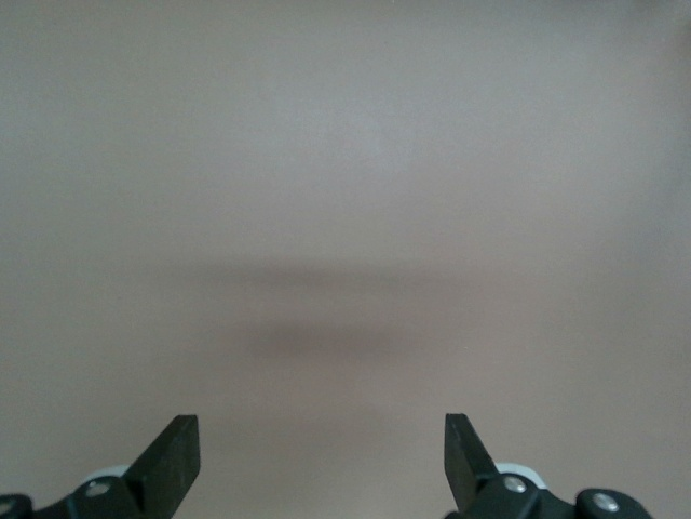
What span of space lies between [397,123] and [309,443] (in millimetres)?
448

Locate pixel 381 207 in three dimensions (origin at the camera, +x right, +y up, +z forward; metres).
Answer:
(0.042, 0.073, 0.536)

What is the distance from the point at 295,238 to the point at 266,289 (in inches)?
3.04

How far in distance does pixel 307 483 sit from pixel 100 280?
0.397 metres

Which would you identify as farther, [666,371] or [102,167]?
[666,371]

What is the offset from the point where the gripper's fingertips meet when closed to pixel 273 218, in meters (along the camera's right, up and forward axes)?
(-0.085, 0.120, 0.370)

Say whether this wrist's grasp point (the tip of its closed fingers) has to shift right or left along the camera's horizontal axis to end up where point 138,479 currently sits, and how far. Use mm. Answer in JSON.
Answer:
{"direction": "left", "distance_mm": 48}

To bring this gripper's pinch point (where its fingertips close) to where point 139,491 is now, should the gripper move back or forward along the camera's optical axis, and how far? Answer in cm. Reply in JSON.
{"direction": "back", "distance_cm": 5.1}

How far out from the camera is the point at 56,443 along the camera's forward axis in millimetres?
573

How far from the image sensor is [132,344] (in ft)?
1.819

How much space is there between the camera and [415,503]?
0.609m

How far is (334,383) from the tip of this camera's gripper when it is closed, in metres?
0.421

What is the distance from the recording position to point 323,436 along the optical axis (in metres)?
0.586

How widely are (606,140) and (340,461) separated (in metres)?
0.560

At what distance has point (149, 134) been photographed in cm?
51.2

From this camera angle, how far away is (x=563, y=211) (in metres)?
0.545

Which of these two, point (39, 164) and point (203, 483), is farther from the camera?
point (203, 483)

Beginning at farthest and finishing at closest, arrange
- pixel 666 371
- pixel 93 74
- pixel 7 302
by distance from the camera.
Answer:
1. pixel 666 371
2. pixel 7 302
3. pixel 93 74

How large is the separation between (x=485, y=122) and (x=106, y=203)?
0.488 m

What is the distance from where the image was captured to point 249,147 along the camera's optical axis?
51.9 centimetres

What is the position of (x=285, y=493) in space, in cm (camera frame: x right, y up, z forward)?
(-9.1, -32.9, 59.8)

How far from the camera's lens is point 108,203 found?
52.4 cm

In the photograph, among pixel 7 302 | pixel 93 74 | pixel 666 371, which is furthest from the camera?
pixel 666 371

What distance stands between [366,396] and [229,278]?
0.246 meters

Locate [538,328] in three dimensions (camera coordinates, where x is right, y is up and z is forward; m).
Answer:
(0.259, -0.087, 0.571)

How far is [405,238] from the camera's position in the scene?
54.4 centimetres
